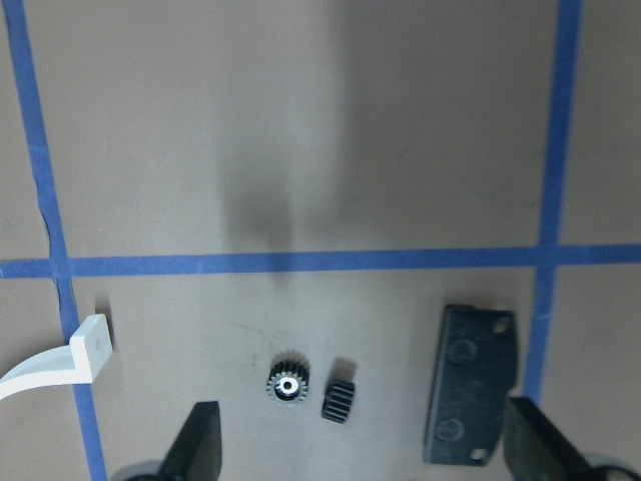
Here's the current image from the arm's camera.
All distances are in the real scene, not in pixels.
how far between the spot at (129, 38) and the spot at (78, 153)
58 mm.
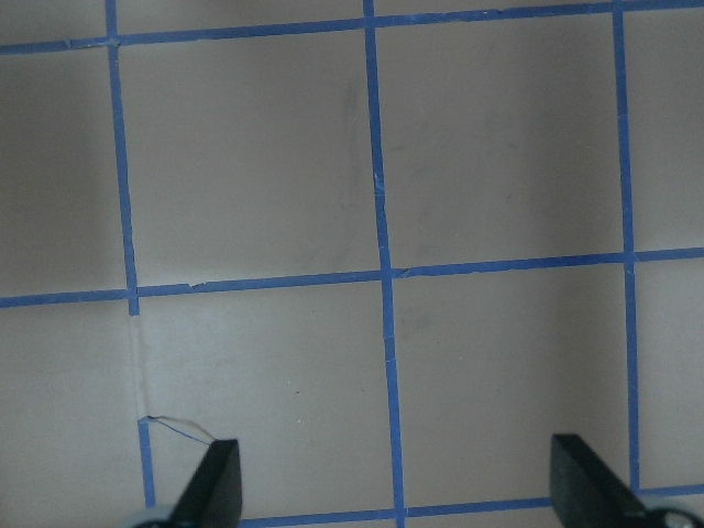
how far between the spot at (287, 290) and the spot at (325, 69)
213 mm.
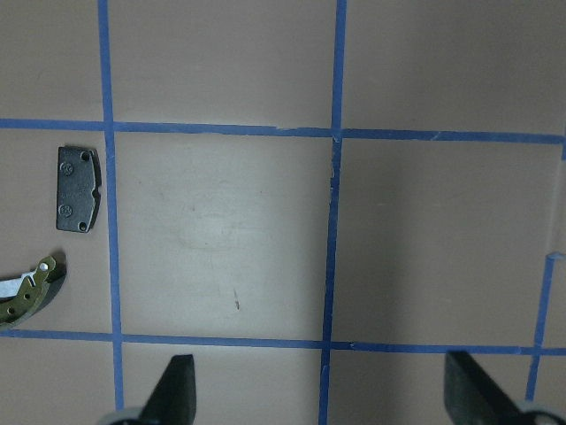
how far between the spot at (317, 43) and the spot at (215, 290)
284 mm.
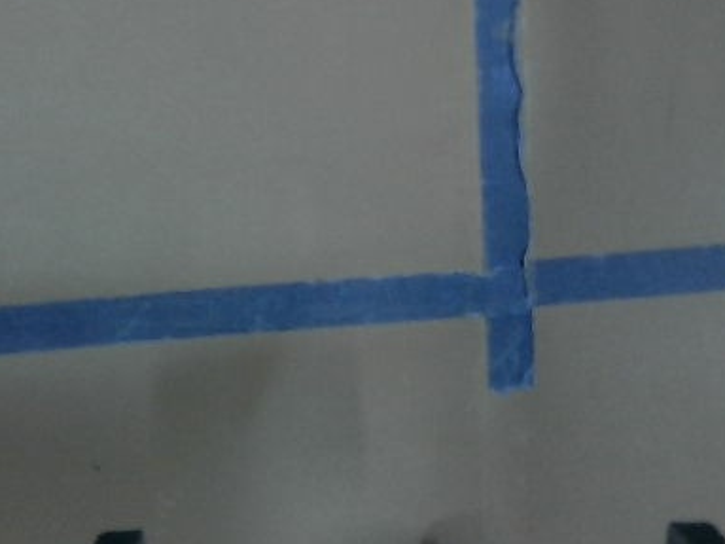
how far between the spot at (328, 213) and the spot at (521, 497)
74 mm.
